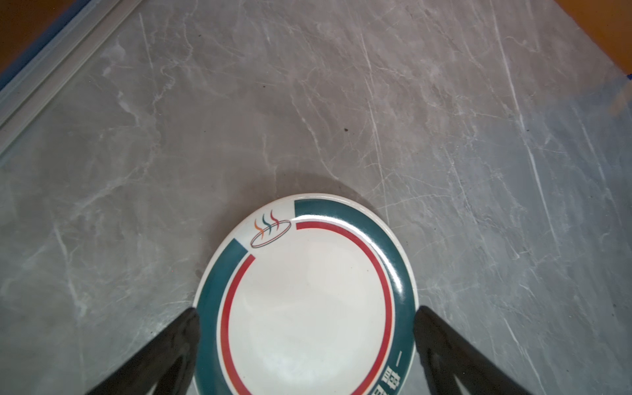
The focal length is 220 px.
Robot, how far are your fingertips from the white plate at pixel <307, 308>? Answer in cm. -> 9.5 centimetres
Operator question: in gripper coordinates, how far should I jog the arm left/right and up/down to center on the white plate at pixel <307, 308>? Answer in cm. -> 0.1 centimetres to the left, then 7.3 centimetres down
